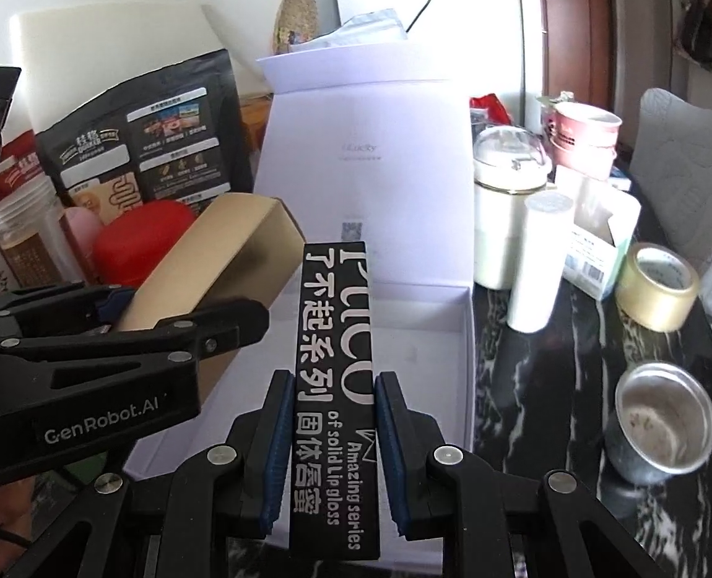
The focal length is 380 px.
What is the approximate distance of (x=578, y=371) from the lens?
0.992 feet

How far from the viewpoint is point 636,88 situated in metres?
2.175

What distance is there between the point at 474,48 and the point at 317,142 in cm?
64.9

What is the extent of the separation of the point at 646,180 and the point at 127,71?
918 millimetres

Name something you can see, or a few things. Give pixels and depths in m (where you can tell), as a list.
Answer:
- white box (424,348): 0.344 m
- metal cup (659,422)
- black marble table (579,385): 0.291 m

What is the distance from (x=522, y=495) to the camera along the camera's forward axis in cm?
6.8

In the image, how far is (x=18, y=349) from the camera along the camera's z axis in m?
0.079

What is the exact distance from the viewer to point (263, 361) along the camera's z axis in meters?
0.351

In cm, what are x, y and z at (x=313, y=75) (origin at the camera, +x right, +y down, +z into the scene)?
(-4.5, -23.6, 37.4)

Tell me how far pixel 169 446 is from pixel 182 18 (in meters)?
0.603

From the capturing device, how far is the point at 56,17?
0.267 m

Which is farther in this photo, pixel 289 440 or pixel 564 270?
pixel 564 270

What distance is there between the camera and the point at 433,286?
328mm

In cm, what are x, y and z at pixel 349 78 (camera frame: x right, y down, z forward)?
(-0.5, -23.1, 37.3)

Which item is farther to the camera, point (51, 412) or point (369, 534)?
point (369, 534)

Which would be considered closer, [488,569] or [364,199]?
[488,569]

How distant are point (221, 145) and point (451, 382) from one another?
0.309 meters

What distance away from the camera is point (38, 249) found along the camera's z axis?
0.643 ft
